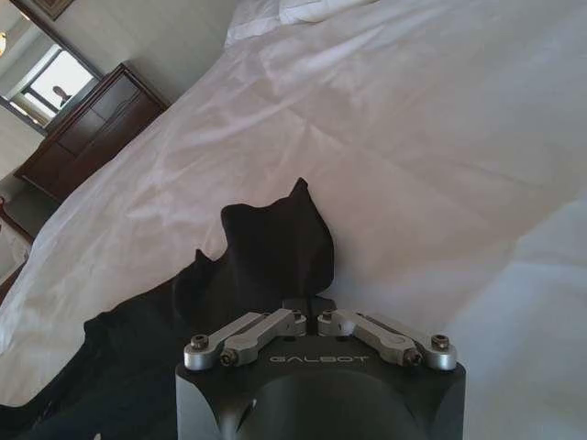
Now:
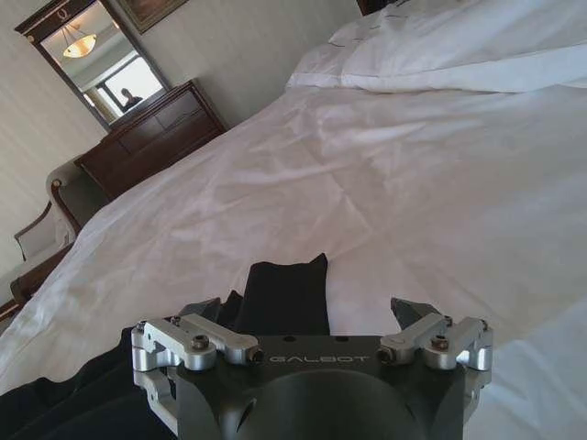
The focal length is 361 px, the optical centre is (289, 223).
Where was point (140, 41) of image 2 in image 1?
[57, 31]
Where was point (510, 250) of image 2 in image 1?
[523, 113]
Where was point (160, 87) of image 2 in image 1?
[90, 78]
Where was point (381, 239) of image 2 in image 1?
[361, 152]
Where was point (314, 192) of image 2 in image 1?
[274, 131]
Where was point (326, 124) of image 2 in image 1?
[274, 63]
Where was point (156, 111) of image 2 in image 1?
[92, 103]
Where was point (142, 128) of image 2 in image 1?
[81, 124]
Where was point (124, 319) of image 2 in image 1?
[87, 315]
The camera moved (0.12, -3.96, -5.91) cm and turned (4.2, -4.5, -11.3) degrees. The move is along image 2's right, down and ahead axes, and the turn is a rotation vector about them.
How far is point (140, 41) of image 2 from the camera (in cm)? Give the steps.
Same point in image 1: (57, 31)
Lens distortion: small
Corrected for the turn = (57, 31) rotated by (-4.2, 4.5, 11.3) degrees = (138, 35)
Parallax in y = 35 − 41 = -6 px, too small to triangulate
Estimated depth ≈ 302.9 cm
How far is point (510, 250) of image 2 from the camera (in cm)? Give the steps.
Same point in image 1: (523, 113)
Lens distortion: small
Corrected for the turn = (523, 113) rotated by (-4.2, 4.5, 11.3) degrees = (577, 188)
Parallax in x = 577 − 510 = 67 px
Pixels from centre = 577 − 289 = 288 px
Depth = (focal length × move right − pixels from centre × move ahead) / parallax = (361 × 0.12 − 288 × (-5.91)) / 67 = (43.32 − (-1702.08)) / 67 = 1745.4 / 67 = 26.1 cm
